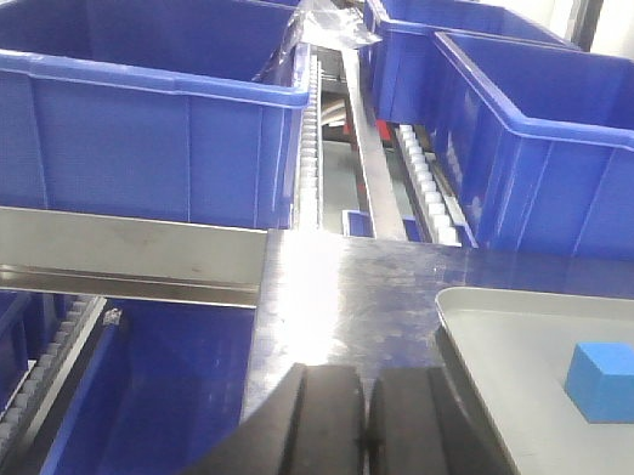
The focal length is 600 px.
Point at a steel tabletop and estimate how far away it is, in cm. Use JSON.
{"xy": [343, 303], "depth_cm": 46.5}
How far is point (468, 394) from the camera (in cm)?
37.6
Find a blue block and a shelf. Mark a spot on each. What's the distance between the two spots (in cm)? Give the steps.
Blue block: pixel (611, 380), depth ≈ 34.9 cm
Shelf: pixel (124, 248), depth ≈ 58.9 cm
Gap across the image ≈ 38.2 cm
Depth gap = 58.9 - 34.9 = 24.0 cm
Total distance = √(gap across the image² + depth gap²) = √(38.2² + 24.0²) = 45.1 cm
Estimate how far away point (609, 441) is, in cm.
34.8
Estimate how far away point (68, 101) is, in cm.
52.2
